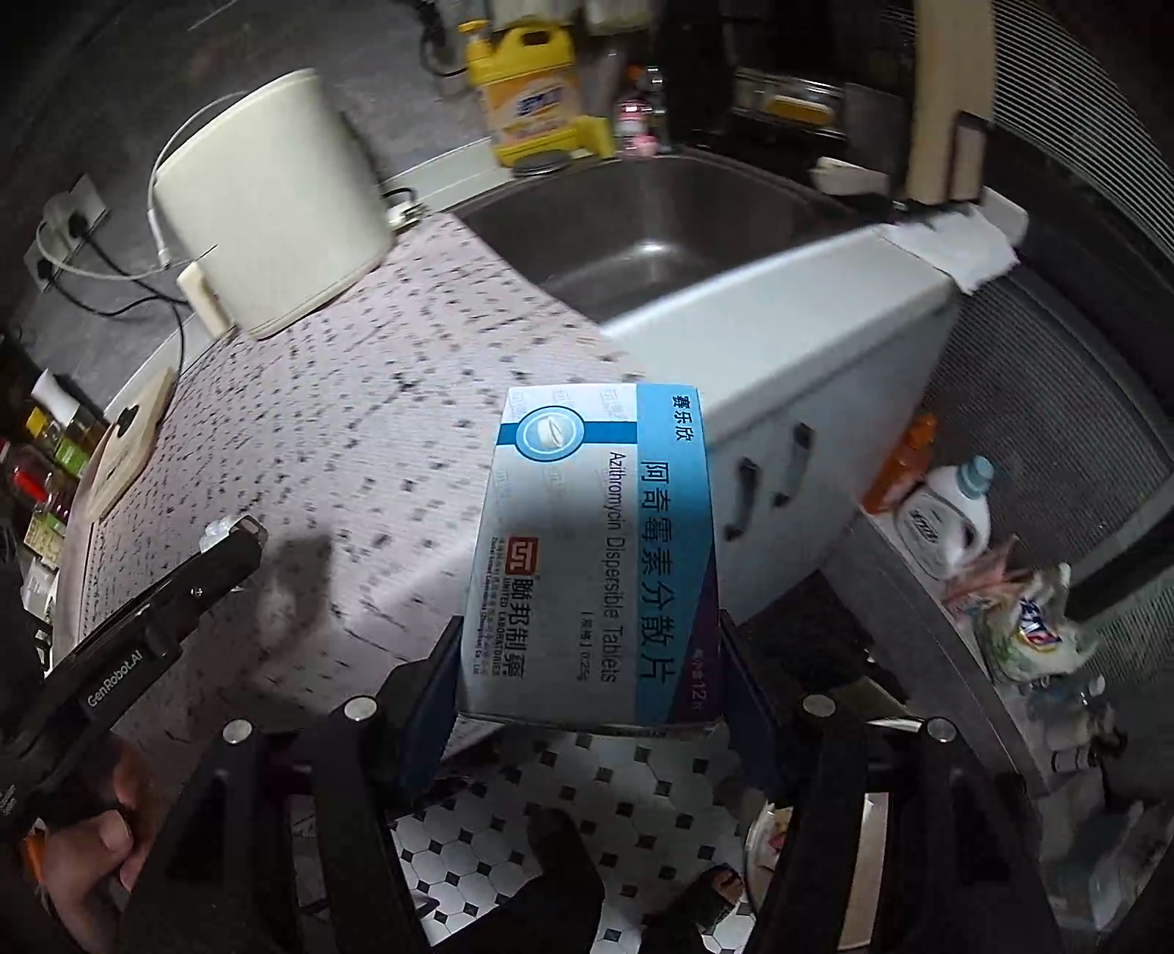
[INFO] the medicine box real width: 6.2 centimeters.
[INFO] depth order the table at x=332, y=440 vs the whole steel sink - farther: The whole steel sink.
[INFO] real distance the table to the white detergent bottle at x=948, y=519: 81.9 centimeters.
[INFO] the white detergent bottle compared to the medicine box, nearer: The medicine box.
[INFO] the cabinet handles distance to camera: 37.5 centimeters.
